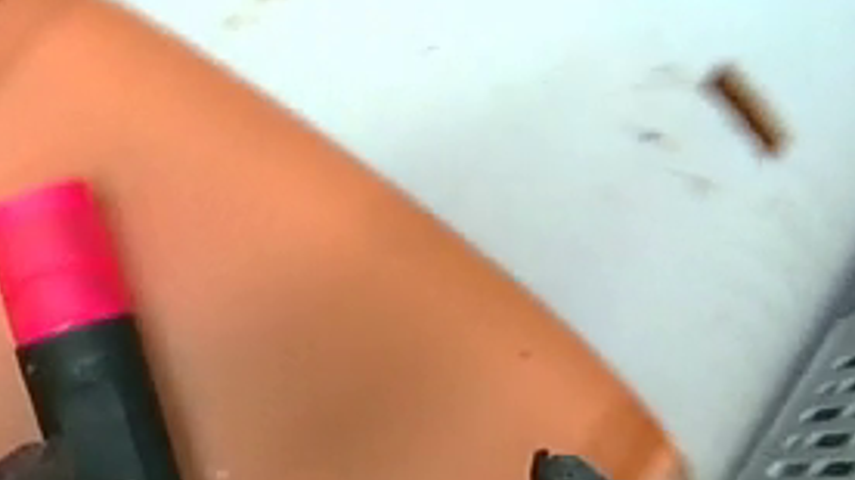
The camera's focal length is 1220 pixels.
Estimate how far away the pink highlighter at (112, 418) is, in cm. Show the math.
Real size ~ 2.5 cm
Edges: (49, 437), (159, 405)
Size in the image = sqrt((159 - 49)**2 + (437 - 405)**2) = 115 px
Distance from the camera = focal length * real size / size in the image = 1220 * 2.5 / 115 = 26.5 cm
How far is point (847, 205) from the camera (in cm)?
25.6
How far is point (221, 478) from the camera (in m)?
0.27
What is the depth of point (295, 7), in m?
0.21
